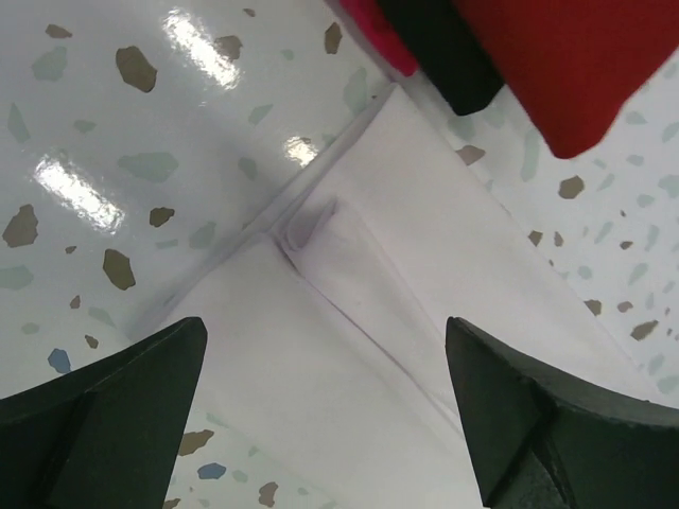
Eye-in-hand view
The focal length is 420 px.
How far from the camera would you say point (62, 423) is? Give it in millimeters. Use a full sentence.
Relative to the camera, point (62, 423) sits at a depth of 72 mm.
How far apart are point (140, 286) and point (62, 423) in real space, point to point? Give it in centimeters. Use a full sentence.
Going straight from point (140, 286) to point (62, 423) covers 14.0 cm.
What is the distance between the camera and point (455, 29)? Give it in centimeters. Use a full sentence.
The z-distance from the camera to point (455, 29) is 16.1 cm.
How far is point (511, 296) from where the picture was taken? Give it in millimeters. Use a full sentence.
The depth of point (511, 296) is 265 mm.
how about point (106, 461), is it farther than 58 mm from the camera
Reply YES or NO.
YES
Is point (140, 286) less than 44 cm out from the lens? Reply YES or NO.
YES
